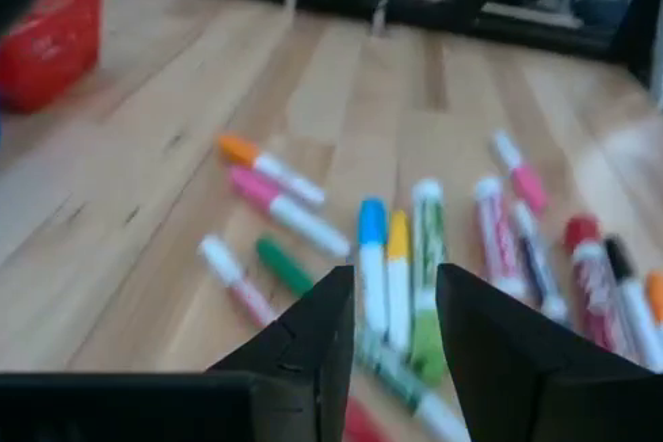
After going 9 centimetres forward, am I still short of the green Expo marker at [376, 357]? No
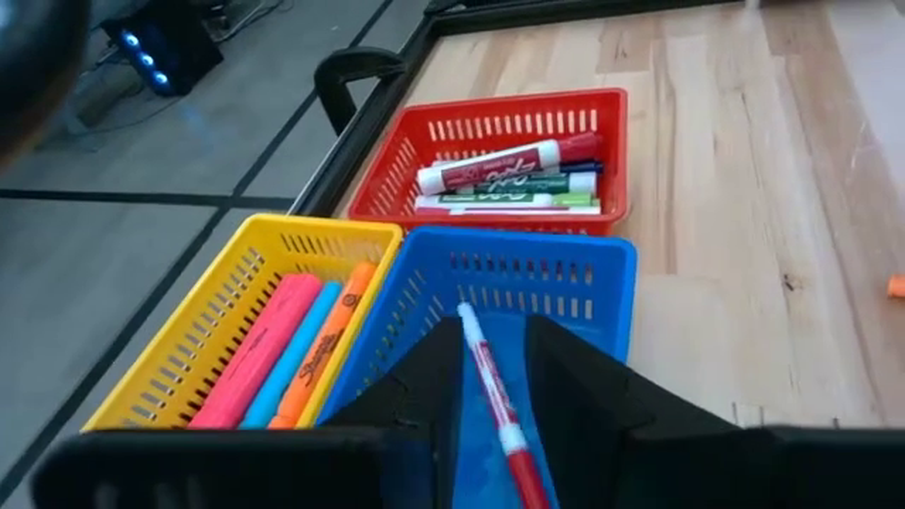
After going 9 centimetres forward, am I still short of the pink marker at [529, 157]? Yes
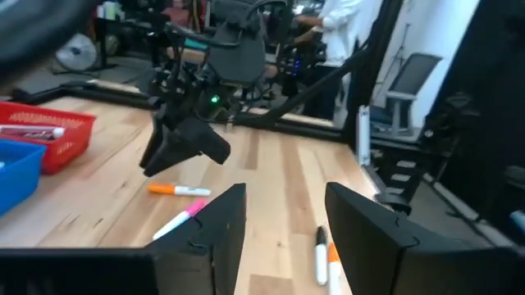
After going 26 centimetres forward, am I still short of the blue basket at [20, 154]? No
